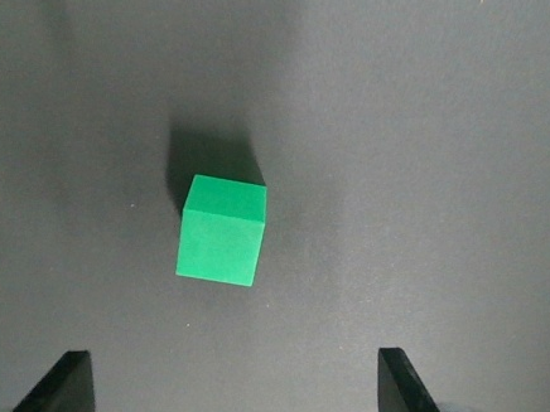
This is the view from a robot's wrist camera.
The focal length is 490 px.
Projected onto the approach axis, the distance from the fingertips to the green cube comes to 48 mm.
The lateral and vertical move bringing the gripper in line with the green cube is 7 mm left and 52 mm up.
